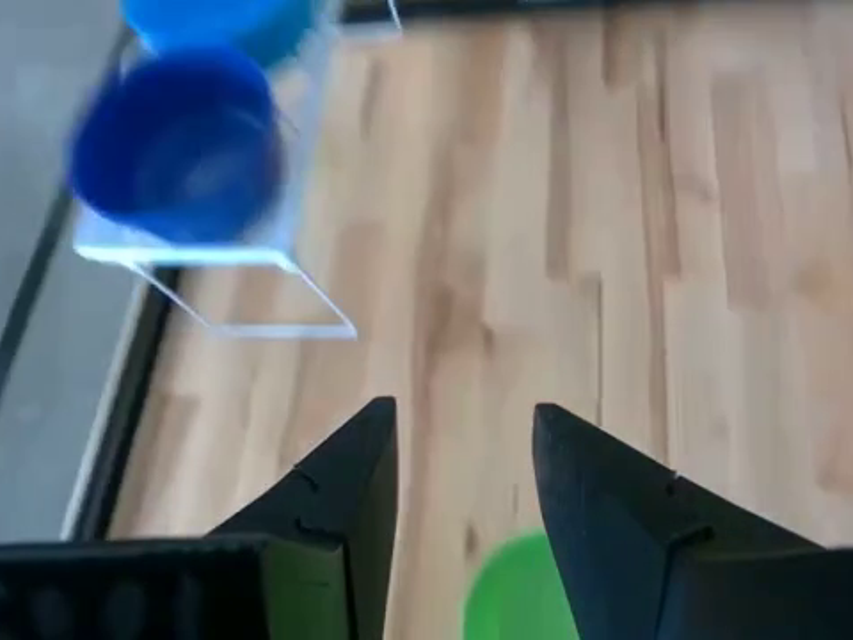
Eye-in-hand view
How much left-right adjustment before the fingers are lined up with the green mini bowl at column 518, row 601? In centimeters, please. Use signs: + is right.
+5.1
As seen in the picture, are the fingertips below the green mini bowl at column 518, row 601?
no
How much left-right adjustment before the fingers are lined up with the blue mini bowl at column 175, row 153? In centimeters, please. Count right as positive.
-16.1
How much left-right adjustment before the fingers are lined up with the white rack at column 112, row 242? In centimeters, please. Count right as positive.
-19.2
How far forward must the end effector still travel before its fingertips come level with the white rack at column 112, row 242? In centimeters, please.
23.7
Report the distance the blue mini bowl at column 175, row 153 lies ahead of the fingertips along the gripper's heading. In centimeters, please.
26.9
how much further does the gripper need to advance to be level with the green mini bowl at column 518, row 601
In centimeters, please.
18.2
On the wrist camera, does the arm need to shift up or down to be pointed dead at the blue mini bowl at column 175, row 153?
up
